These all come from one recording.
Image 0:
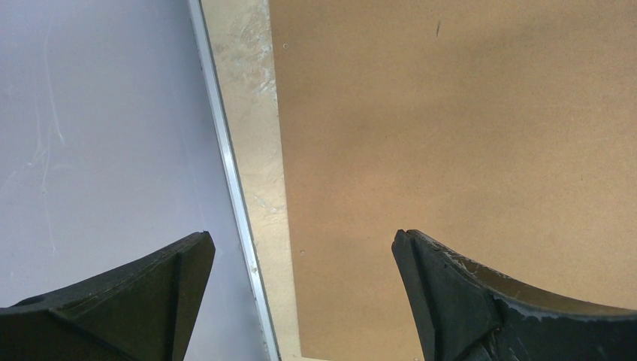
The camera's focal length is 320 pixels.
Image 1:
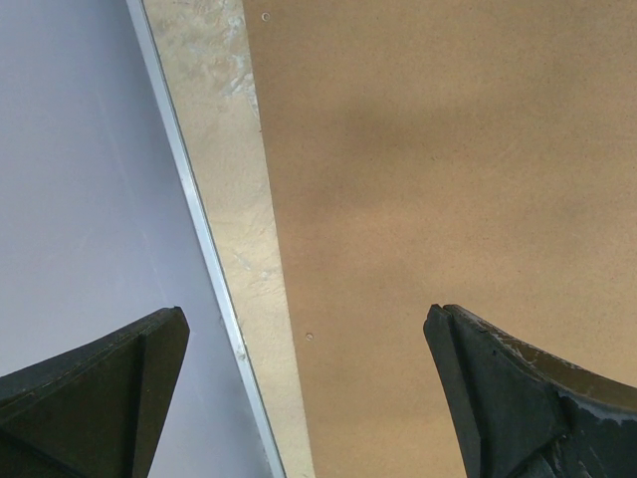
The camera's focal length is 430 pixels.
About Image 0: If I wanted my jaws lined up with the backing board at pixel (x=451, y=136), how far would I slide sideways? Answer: Right: 11.2 cm.
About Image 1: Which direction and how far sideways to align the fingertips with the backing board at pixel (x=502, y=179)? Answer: Right: 9.6 cm.
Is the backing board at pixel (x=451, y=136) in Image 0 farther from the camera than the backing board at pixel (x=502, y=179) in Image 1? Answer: Yep.
